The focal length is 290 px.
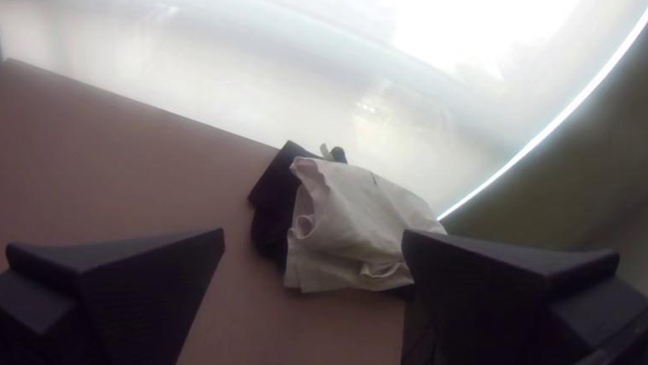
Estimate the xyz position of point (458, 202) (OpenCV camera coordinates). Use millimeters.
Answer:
(459, 75, 915)

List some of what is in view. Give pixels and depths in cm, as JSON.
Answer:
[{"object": "beige cloth", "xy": [357, 218], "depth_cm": 44.4}]

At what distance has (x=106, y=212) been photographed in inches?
15.25

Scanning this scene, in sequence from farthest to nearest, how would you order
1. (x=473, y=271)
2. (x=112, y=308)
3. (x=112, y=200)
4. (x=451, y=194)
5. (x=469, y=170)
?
(x=451, y=194), (x=469, y=170), (x=112, y=200), (x=473, y=271), (x=112, y=308)

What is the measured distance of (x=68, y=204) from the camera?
1.177 feet

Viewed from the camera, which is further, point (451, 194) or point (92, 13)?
point (451, 194)

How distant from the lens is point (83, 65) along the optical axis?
577mm

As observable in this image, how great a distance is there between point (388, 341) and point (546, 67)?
2.071 ft

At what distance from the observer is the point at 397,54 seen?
510 mm

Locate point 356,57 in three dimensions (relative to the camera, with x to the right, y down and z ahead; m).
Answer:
(0.065, -0.244, 0.531)

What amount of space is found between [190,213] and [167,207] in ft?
0.14

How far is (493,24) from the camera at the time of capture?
410 mm

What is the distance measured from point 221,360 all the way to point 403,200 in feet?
1.36

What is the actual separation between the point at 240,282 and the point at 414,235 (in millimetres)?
390

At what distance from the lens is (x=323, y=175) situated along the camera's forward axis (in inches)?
17.57

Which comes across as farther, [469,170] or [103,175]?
[469,170]

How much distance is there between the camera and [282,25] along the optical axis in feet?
1.61

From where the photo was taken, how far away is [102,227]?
0.37 metres
